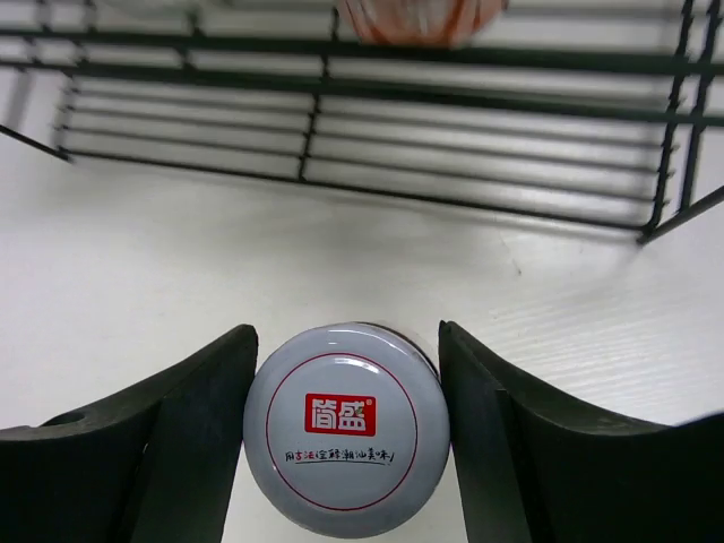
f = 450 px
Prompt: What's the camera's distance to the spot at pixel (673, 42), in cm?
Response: 26.4

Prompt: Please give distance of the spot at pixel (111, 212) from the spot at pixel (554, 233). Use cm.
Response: 32.2

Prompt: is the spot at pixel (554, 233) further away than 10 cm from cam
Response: Yes

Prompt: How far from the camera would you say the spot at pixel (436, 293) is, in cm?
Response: 27.8

